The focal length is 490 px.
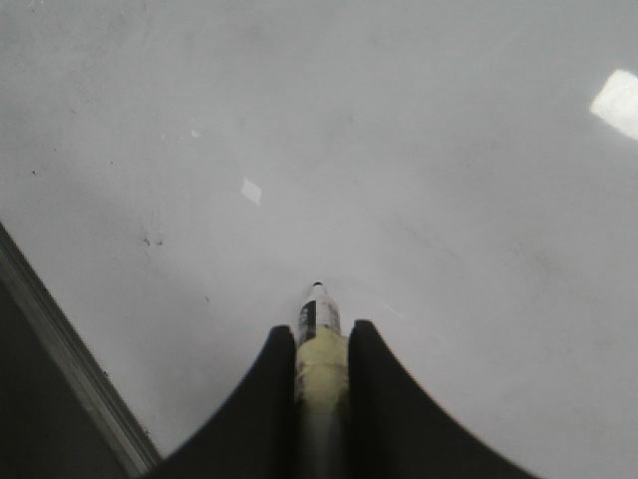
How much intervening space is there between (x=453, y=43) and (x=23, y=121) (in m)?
0.260

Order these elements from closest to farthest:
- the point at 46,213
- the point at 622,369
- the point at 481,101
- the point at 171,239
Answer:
the point at 622,369, the point at 481,101, the point at 171,239, the point at 46,213

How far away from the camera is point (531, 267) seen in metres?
0.186

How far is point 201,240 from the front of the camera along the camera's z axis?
0.243m

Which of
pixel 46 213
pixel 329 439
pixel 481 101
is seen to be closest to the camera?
pixel 329 439

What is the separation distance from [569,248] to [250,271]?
135 millimetres

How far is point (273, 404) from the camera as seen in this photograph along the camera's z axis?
0.079 meters

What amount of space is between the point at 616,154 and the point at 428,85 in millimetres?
78

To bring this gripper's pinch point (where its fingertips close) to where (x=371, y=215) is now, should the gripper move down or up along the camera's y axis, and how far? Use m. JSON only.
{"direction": "up", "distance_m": 0.038}

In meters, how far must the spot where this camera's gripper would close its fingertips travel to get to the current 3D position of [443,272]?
0.095

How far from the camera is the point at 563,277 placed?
0.182 meters

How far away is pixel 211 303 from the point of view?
236 mm

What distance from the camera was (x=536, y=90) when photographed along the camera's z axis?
0.640 ft

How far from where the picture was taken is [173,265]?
0.246 m

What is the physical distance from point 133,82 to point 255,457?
25.7 centimetres

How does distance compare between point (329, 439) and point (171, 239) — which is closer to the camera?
point (329, 439)

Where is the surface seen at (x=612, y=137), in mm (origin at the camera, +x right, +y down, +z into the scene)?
(108, -34, 183)

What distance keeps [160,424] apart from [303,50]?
0.632 ft

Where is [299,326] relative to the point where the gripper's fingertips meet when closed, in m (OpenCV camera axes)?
(-0.007, -0.005, 0.016)

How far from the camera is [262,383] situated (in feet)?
0.283

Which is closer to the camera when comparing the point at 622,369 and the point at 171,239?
the point at 622,369

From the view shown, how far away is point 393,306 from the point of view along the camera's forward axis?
7.99 inches

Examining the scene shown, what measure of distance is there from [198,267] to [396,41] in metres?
0.141

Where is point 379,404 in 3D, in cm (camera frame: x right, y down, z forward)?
(0.9, 2.8, 7.9)

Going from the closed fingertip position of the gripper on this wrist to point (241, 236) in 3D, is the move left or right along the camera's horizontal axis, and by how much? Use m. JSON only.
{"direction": "left", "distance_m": 0.040}

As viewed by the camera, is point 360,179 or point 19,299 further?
point 19,299

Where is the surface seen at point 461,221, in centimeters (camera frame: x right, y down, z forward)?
(5.6, -0.3, 19.8)
